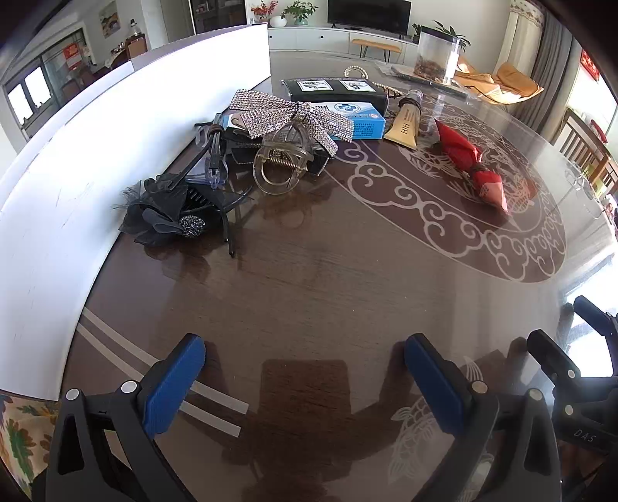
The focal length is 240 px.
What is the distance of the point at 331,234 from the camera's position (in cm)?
14.5

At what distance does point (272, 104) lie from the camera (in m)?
0.13

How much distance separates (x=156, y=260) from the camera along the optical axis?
0.456ft

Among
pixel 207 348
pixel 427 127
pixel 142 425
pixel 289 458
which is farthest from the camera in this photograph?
pixel 427 127

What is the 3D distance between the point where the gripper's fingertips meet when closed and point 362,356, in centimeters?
3.7

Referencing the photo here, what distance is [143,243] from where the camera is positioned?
0.436 ft

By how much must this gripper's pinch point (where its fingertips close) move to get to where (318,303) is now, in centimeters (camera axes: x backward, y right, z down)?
(0.5, 0.9, -1.6)

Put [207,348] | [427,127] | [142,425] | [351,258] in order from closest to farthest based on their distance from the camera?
[142,425] < [207,348] < [351,258] < [427,127]

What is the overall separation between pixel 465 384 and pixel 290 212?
0.449ft

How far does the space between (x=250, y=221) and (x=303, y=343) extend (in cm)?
8.5

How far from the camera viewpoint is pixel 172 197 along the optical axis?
5.03 inches

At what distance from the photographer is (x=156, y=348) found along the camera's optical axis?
0.370 feet

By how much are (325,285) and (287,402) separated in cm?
6.5

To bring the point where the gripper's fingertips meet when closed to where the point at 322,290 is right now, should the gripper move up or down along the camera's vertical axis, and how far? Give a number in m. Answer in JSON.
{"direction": "up", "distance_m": 0.023}

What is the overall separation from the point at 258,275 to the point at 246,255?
0.02 m

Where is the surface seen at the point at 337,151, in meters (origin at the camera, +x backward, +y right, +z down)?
(-0.185, 0.030, -0.099)

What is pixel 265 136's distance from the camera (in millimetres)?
130

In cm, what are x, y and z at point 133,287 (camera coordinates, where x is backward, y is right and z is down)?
(-13.0, -11.3, 1.3)

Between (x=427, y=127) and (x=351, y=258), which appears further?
(x=427, y=127)

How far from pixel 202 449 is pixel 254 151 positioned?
0.651 ft

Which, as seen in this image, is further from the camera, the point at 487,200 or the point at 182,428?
the point at 487,200

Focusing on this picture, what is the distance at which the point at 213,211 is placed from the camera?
0.14m

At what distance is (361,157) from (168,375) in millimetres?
200

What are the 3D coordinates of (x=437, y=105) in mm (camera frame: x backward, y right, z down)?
(-259, 209, -250)

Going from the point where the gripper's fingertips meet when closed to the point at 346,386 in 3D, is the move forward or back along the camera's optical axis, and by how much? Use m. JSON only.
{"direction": "back", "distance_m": 0.025}

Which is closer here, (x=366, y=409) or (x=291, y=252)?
(x=366, y=409)

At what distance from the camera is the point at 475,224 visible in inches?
5.92
